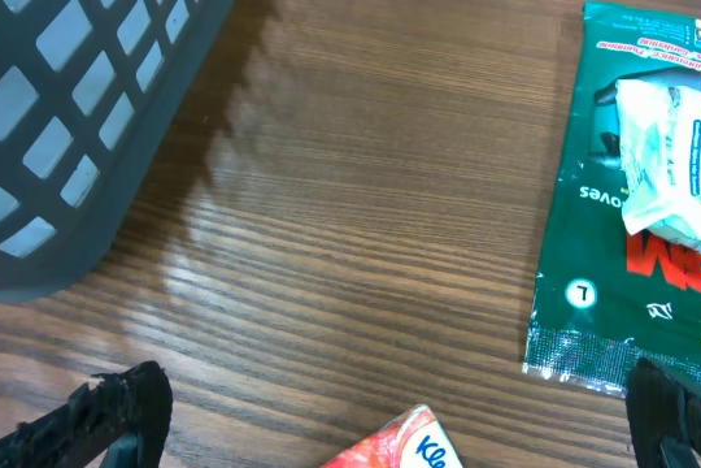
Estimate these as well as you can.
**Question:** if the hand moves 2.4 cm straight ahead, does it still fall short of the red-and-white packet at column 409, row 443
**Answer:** yes

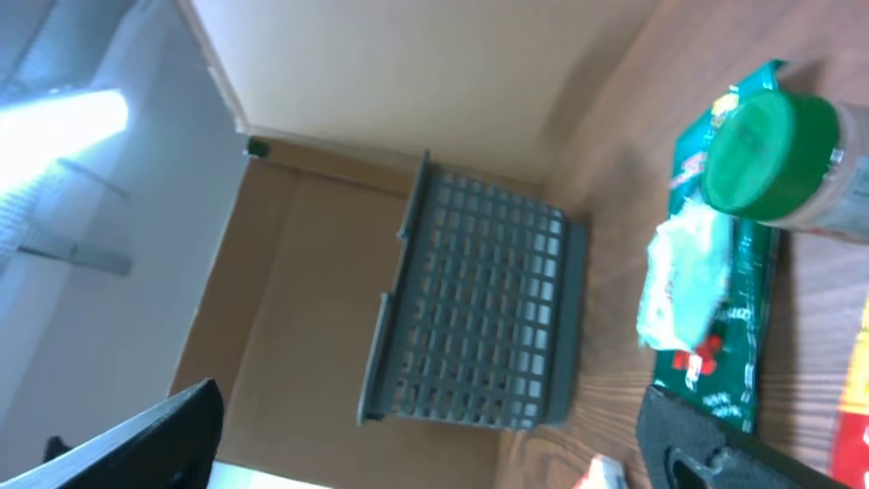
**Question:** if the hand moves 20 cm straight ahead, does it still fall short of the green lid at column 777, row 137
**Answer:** no

